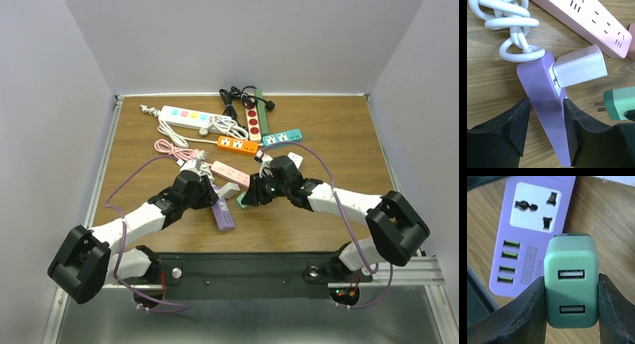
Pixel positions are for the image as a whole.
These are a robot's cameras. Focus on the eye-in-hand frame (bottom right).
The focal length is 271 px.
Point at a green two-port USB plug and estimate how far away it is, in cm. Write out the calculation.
Pixel: (572, 289)
Edge pixels: (544, 282), (598, 280)
Span in the image = √((598 - 544)² + (282 - 280)²) = 54 px
True span ≈ 2.5 cm
Distance from the camera = focal length · true span / span in the image = 271 · 2.5 / 54 = 12.5 cm
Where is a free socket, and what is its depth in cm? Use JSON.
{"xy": [533, 204], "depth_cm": 20.5}
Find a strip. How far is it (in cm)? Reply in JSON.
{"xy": [537, 183], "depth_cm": 19.8}
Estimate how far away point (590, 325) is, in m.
0.082
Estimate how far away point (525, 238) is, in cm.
21.0
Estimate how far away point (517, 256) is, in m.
0.215
